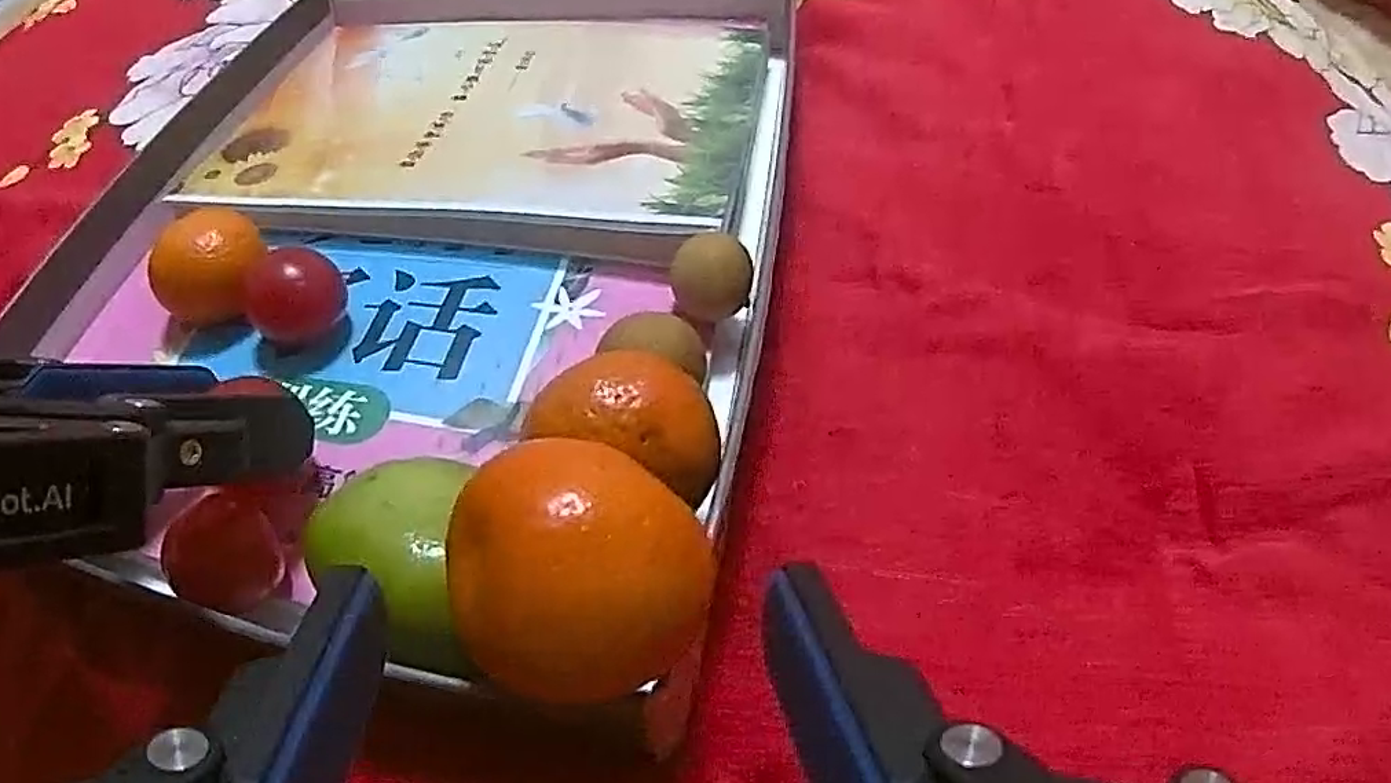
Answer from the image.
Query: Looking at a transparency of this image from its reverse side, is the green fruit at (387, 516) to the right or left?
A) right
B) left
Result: A) right
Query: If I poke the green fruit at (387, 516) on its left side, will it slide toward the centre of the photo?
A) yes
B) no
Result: A) yes
